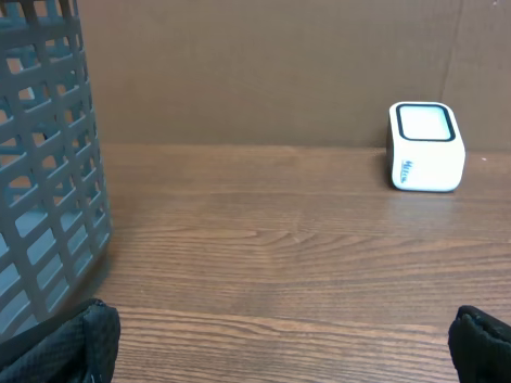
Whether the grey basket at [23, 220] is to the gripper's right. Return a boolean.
False

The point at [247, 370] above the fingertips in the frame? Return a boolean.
False

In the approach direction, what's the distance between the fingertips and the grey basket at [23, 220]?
~5.3 inches

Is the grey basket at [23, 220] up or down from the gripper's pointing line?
Down

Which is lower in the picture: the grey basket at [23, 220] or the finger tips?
The finger tips

